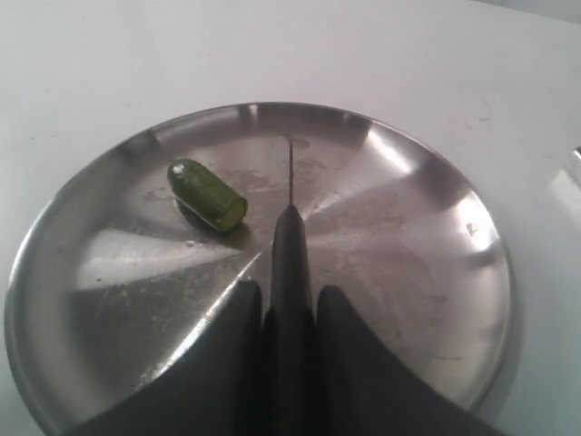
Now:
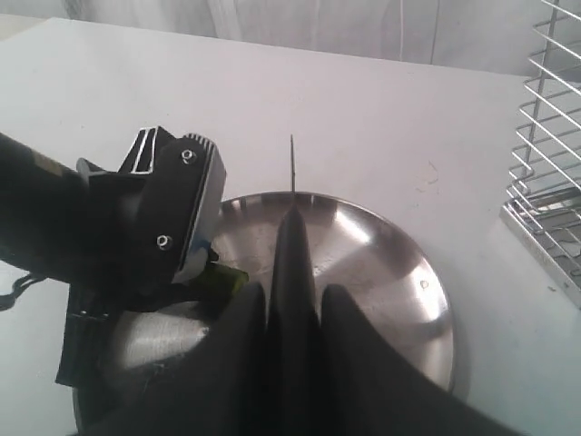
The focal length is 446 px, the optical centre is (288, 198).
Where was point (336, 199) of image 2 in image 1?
[373, 121]
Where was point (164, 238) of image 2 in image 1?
moved
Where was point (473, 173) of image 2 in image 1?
[534, 115]
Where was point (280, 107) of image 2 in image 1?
[306, 24]
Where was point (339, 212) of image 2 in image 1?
[373, 135]
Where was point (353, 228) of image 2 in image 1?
[388, 154]
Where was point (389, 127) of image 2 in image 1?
[435, 58]
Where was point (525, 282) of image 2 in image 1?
out of view
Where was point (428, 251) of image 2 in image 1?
[478, 191]
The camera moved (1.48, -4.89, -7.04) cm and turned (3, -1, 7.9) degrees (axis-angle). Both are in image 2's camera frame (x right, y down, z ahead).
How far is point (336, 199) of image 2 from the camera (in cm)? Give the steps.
Match in image 1: (373, 121)
Lens distortion: small
Without the rotation = (373, 121) rotated by (-3, 1, -7.9) degrees = (371, 133)
Parallax in y = 133 - 199 = -66 px
Pixels from centre = 133 - 198 = -65 px
Depth = (focal length * move down - pixels from centre * move ahead) / parallax = (446 * (-4.89) - (-65) * (-7.04)) / (-66) = (-2180.94 - 457.6) / (-66) = -2638.54 / (-66) = 40.0 cm
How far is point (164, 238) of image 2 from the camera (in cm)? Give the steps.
Match in image 1: it moved, so can't triangulate
Estimated depth: about 20.1 cm
